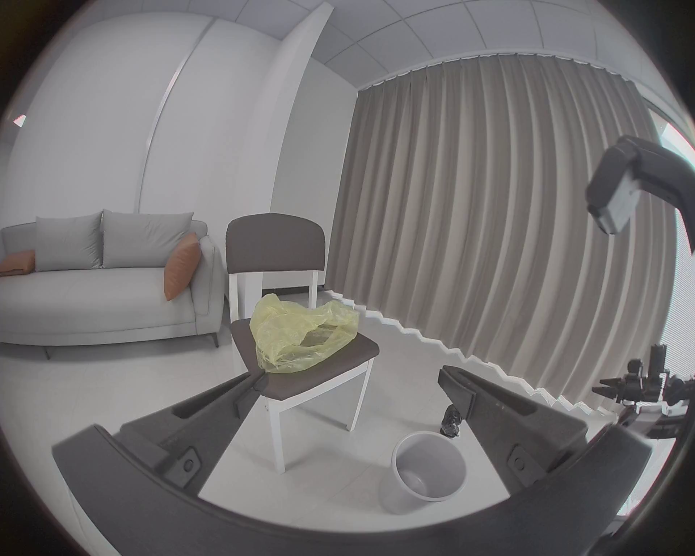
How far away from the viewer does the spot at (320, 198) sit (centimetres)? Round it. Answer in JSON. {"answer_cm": 215}
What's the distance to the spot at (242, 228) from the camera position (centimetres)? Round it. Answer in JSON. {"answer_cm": 56}
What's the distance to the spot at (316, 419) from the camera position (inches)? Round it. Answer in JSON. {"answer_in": 27}
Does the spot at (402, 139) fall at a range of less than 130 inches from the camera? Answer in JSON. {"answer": true}
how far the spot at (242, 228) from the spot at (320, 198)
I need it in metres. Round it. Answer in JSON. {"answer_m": 1.78}
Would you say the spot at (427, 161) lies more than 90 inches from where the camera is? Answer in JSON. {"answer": false}
